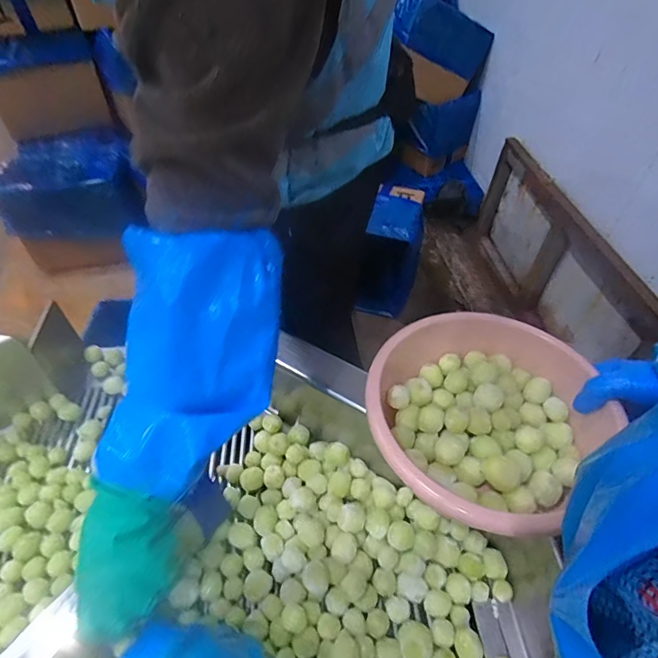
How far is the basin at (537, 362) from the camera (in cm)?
44.4
